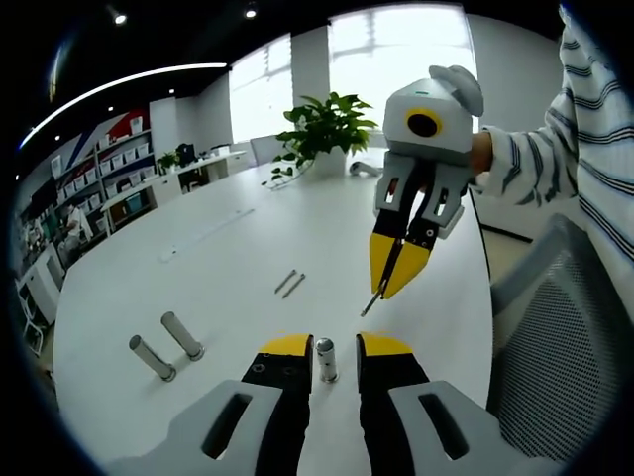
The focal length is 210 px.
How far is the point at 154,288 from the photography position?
279mm

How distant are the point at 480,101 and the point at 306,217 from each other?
42.7cm

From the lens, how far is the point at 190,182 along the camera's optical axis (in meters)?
3.139

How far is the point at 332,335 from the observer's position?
8.57 inches

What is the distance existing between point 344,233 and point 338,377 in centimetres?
28.5

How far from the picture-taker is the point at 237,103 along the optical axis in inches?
121.02

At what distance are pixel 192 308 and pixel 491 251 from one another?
2.204 m

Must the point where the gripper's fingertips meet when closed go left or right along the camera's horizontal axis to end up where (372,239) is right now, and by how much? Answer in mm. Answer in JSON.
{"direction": "right", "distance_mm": 30}

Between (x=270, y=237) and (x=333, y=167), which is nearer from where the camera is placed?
(x=270, y=237)

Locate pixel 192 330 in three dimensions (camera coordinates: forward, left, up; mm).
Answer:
(214, 182, -115)

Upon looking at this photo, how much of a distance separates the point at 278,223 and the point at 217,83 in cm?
482.3

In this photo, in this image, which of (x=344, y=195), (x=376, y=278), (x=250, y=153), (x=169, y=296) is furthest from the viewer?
(x=250, y=153)

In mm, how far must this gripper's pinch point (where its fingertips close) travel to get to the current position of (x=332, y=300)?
150

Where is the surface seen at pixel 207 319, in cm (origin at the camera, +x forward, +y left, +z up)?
(23.2, 16.6, -10.3)

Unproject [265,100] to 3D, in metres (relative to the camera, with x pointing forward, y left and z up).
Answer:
(2.771, 1.079, 2.341)

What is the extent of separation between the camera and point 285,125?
111.44 inches

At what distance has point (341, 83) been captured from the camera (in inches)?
81.24

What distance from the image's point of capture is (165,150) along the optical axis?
3313 millimetres

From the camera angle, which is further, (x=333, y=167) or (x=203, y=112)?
(x=203, y=112)

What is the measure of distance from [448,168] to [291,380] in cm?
18.6

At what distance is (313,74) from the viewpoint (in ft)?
6.941

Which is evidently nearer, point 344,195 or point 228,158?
point 344,195

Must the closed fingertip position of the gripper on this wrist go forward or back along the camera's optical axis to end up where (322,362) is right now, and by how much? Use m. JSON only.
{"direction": "forward", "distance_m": 0.032}

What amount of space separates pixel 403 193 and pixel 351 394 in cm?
18.6

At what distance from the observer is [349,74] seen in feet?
6.414

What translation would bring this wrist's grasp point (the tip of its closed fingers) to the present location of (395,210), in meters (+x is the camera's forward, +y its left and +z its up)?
(0.049, -0.049, 0.085)

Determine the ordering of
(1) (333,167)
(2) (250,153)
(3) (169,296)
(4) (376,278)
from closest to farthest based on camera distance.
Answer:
(4) (376,278)
(3) (169,296)
(1) (333,167)
(2) (250,153)
